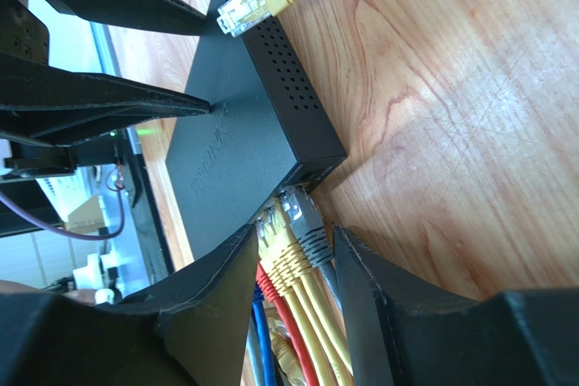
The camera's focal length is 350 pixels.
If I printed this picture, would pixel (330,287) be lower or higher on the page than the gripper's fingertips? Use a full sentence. Pixel (330,287) is lower in the picture.
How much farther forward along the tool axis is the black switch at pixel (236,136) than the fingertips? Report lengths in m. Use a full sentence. Along where the gripper points, the separation between its tips and the black switch at pixel (236,136) is 0.045 m.
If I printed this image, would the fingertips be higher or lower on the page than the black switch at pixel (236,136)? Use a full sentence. In the image, the fingertips appear lower than the black switch at pixel (236,136).
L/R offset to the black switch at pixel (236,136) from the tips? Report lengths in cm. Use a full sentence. Measured left/right from the fingertips, the black switch at pixel (236,136) sits 3.1 cm to the left.
